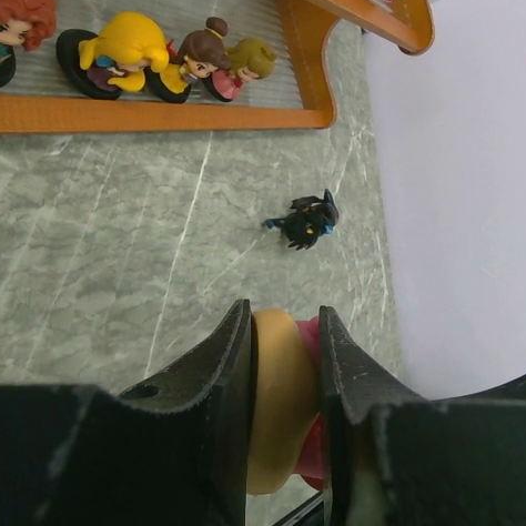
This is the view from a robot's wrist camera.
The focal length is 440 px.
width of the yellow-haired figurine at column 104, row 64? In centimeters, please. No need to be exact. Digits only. 4
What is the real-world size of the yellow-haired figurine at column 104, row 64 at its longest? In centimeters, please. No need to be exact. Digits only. 7
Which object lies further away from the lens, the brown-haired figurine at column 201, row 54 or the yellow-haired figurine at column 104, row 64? brown-haired figurine
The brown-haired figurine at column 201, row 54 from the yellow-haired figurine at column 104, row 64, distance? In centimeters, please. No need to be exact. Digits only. 7
